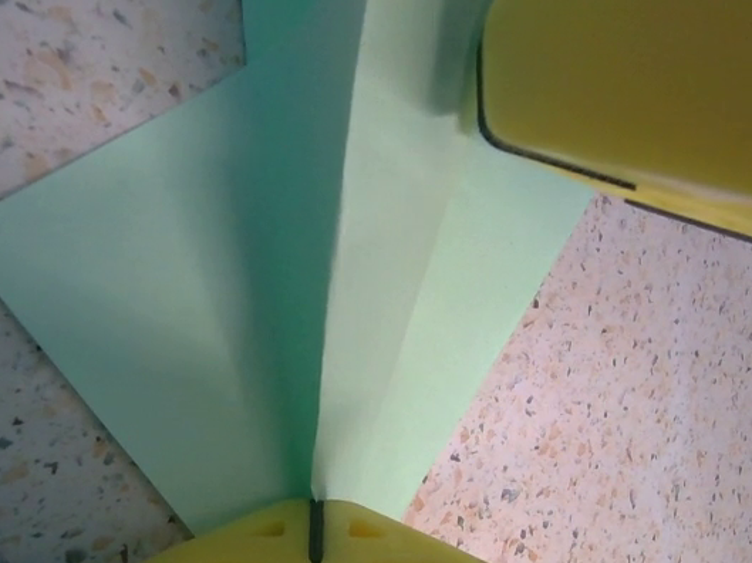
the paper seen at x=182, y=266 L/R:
left
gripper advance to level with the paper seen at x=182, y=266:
8mm
